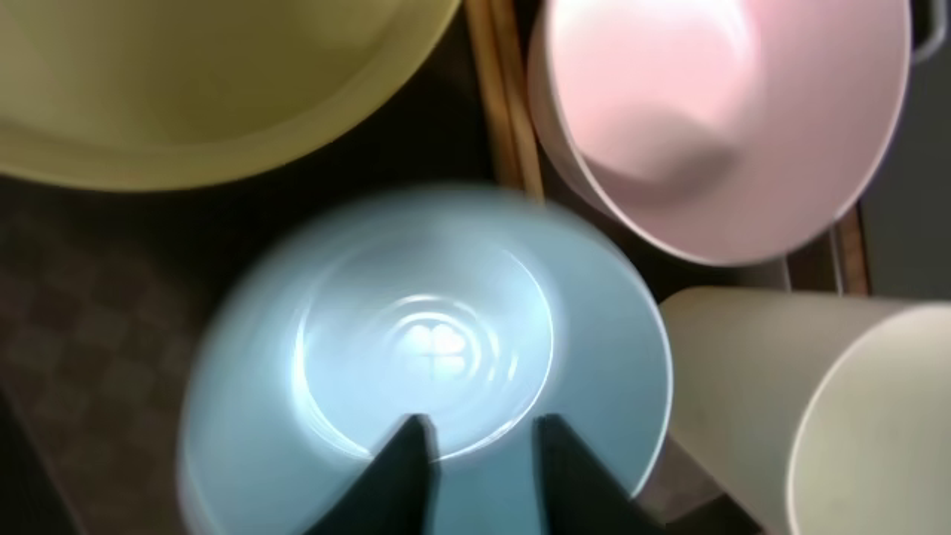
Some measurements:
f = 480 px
Prompt: To centre the pinkish-white bowl @ x=718, y=104 in the frame, would a left or right pan of the camera help?
Response: right

Prompt: Would a person facing the camera need to reach to their left to get the pinkish-white bowl @ x=718, y=104?
Response: yes

